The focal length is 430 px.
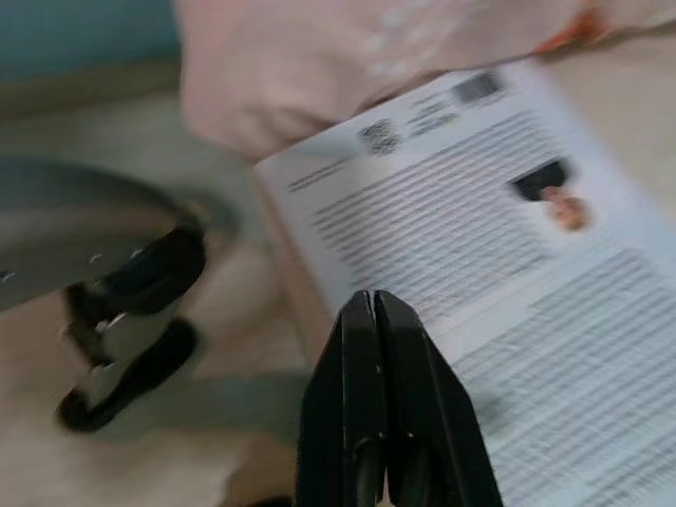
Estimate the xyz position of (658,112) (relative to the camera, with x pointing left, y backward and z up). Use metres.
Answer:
(-0.154, -0.205, 0.066)

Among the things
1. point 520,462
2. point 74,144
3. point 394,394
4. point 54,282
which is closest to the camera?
point 394,394

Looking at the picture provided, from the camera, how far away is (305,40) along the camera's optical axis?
0.16 m

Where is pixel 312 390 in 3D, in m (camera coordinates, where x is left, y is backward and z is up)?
(0.004, -0.071, -0.023)

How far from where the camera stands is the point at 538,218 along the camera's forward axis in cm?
18.8

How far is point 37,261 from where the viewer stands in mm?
230

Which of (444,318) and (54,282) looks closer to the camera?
(444,318)

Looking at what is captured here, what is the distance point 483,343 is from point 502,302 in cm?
1.9

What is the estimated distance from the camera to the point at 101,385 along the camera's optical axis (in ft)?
1.53

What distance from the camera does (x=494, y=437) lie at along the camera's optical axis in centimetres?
16.0

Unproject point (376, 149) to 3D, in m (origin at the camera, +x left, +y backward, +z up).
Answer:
(-0.017, -0.193, 0.045)

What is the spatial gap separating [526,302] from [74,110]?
93.6 centimetres

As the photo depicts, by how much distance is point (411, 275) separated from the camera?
17.7cm

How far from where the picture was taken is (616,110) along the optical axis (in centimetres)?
20.5

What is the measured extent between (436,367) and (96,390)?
1.695 ft

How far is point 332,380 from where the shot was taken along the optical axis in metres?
0.07

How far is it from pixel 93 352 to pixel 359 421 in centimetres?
41.3

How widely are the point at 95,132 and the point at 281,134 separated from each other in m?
0.80

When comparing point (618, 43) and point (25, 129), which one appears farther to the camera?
point (25, 129)

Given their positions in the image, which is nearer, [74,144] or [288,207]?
[288,207]

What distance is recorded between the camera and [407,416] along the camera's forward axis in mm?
66

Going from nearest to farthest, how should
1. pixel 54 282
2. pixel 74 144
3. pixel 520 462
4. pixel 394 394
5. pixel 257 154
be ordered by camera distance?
1. pixel 394 394
2. pixel 520 462
3. pixel 257 154
4. pixel 54 282
5. pixel 74 144

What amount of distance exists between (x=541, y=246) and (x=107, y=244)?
24.5 cm
